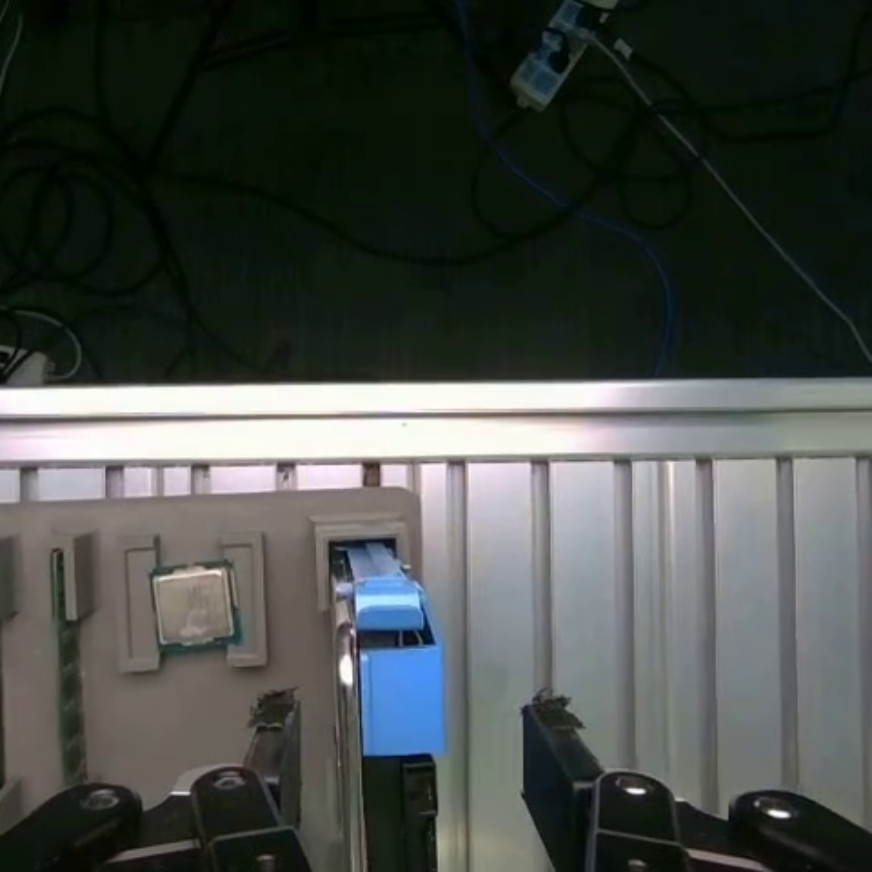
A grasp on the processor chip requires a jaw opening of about 3.3 cm.
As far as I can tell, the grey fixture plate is 31.9 cm from the camera.
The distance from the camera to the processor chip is 31.2 cm.
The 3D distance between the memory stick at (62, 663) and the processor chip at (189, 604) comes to 5.8 cm.
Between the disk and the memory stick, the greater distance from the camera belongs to the memory stick.
